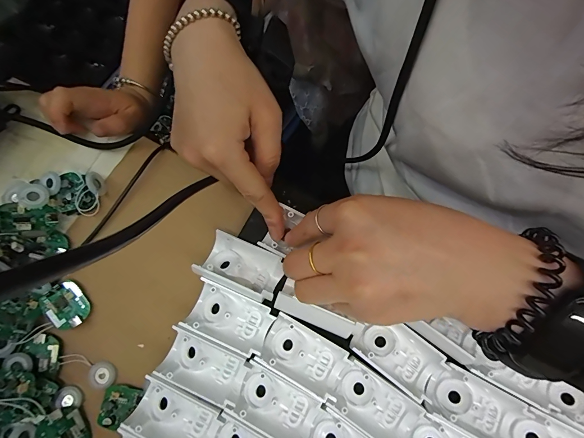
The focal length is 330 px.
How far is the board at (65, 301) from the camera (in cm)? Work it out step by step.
Edge pixels: (52, 288), (80, 324)
Actual size ≈ 3.5 cm
Size in the image = √((80 - 52)² + (324 - 288)²) = 46 px
Distance = focal length · actual size / size in the image = 330 · 3.5 / 46 = 25.1 cm
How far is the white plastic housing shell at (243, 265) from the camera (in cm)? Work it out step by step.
Edge pixels: (193, 264), (271, 299)
Actual size ≈ 6.1 cm
Size in the image = √((271 - 193)² + (299 - 264)²) = 85 px
Distance = focal length · actual size / size in the image = 330 · 6.1 / 85 = 23.7 cm
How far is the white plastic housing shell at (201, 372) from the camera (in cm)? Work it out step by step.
Edge pixels: (168, 352), (241, 388)
Actual size ≈ 5.4 cm
Size in the image = √((241 - 168)² + (388 - 352)²) = 81 px
Distance = focal length · actual size / size in the image = 330 · 5.4 / 81 = 22.0 cm
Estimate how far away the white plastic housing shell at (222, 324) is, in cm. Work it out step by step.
Edge pixels: (196, 302), (265, 337)
Actual size ≈ 5.4 cm
Size in the image = √((265 - 196)² + (337 - 302)²) = 77 px
Distance = focal length · actual size / size in the image = 330 · 5.4 / 77 = 23.1 cm
